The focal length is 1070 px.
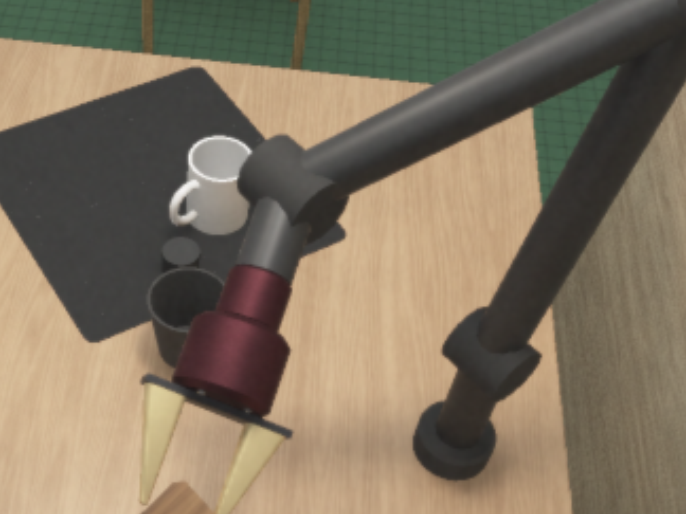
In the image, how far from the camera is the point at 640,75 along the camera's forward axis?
29.28 inches

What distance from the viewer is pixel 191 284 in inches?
41.62

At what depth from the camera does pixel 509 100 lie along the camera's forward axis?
733 millimetres

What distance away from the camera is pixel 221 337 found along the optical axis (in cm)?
70.6

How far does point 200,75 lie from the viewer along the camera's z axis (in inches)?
53.68

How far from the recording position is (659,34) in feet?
2.35
